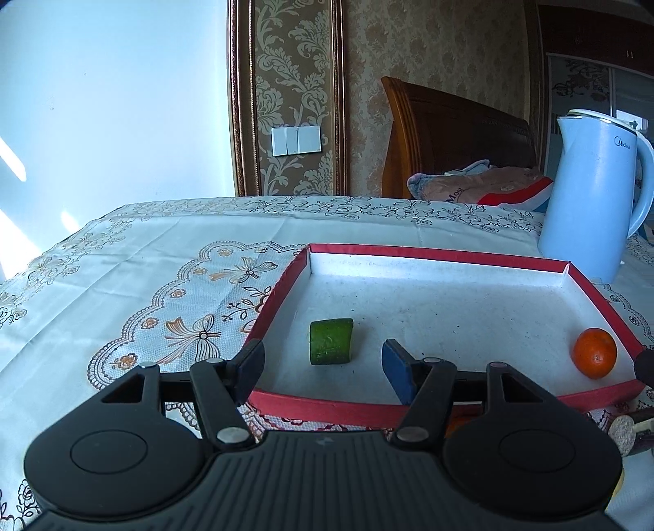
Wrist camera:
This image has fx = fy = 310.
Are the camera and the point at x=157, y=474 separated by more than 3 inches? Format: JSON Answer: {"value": false}
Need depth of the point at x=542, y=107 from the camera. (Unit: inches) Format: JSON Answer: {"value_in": 86.8}
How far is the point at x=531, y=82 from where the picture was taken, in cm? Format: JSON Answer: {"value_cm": 184.3}
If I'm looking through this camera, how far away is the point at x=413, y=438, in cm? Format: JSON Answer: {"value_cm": 5.8}
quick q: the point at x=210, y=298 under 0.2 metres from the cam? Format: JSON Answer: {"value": false}
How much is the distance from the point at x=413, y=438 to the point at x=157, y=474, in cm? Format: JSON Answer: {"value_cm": 5.4}
